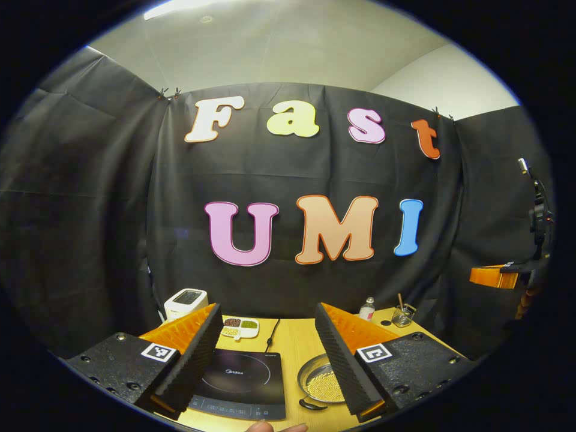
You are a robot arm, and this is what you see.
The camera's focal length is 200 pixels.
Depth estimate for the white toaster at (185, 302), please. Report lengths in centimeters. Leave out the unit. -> 55.8
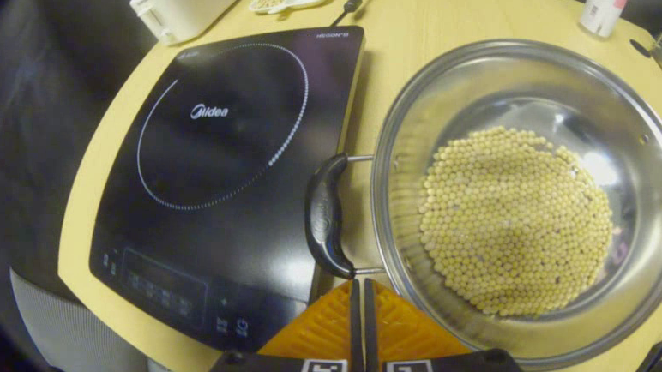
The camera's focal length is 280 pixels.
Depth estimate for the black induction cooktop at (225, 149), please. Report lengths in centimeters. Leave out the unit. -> 21.0
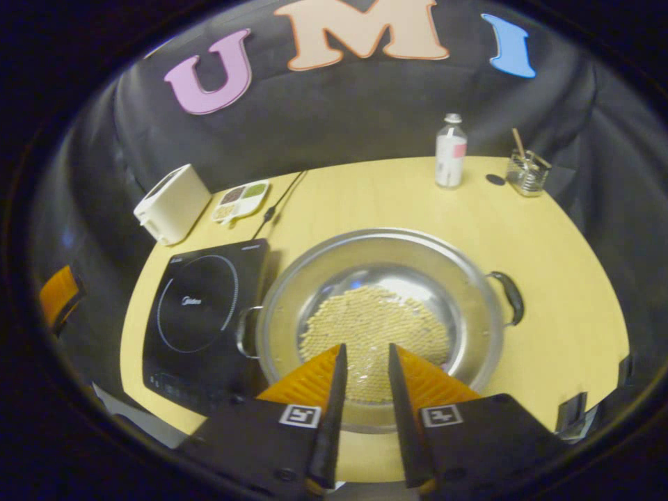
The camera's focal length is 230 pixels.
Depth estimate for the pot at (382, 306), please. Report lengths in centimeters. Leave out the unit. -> 29.9
